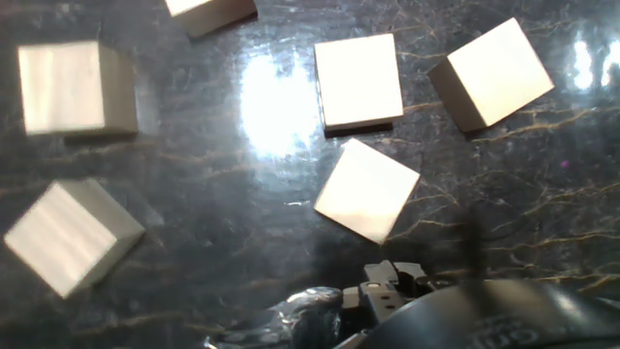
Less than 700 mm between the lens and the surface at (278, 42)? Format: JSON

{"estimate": true}

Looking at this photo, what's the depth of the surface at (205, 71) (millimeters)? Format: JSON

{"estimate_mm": 379}

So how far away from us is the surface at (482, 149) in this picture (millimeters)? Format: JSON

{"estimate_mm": 384}

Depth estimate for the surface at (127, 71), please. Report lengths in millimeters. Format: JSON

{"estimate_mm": 367}

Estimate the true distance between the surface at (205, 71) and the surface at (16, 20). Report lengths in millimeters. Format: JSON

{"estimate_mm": 167}

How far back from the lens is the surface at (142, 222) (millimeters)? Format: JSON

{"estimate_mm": 380}

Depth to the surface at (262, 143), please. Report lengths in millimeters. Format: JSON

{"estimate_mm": 381}

